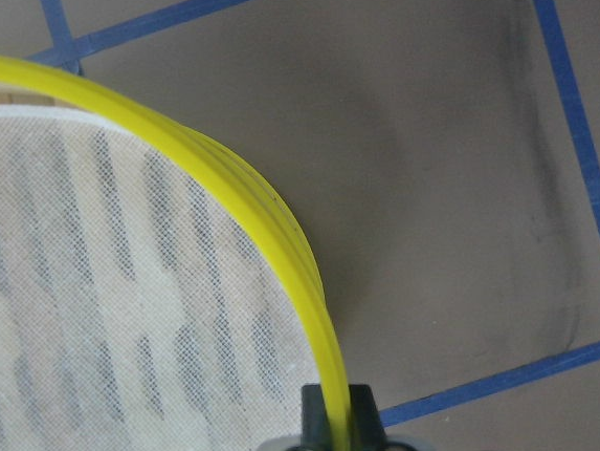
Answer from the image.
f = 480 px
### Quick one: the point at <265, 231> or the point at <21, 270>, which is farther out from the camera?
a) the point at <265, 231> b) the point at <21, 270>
b)

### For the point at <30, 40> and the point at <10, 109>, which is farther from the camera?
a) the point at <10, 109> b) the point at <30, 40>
b)

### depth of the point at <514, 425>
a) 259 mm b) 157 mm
a)

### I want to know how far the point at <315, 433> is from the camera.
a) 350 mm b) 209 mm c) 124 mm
c)

